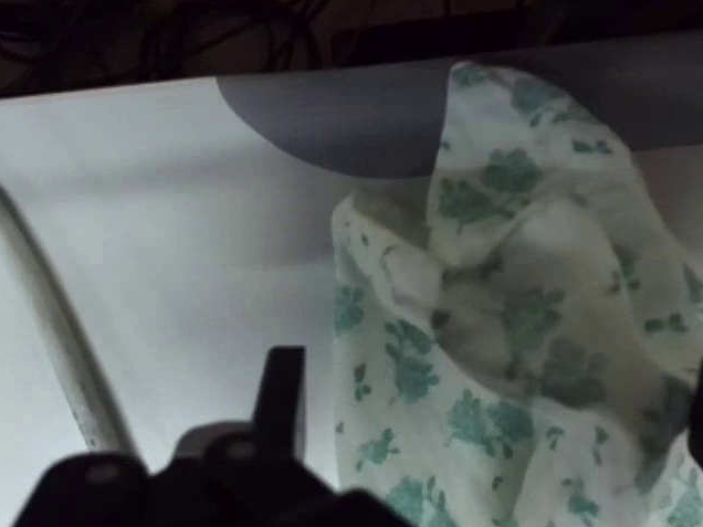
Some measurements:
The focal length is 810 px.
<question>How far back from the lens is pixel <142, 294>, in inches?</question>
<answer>9.5 in.</answer>
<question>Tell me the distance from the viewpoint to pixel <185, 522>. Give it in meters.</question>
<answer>0.111 m.</answer>
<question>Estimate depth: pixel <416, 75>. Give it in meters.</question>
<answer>0.243 m.</answer>
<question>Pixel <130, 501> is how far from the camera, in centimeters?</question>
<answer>10.4 cm.</answer>
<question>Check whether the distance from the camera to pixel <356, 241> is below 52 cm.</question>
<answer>Yes.</answer>
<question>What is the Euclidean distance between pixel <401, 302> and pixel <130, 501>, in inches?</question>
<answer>4.1 in.</answer>
